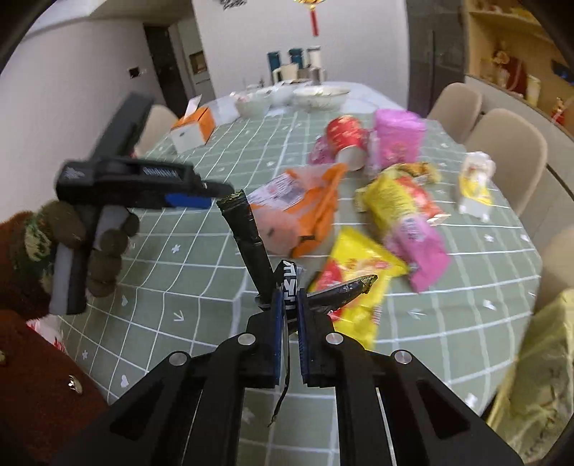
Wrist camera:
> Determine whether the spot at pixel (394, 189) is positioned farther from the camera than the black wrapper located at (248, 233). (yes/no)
yes
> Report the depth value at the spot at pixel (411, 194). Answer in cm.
That's 23 centimetres.
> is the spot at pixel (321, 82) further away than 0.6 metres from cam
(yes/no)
yes
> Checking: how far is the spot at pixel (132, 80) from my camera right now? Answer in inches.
70 inches.
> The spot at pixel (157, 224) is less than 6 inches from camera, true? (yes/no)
no
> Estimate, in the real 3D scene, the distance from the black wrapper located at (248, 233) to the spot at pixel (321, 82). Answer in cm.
About 108 centimetres, straight-line.
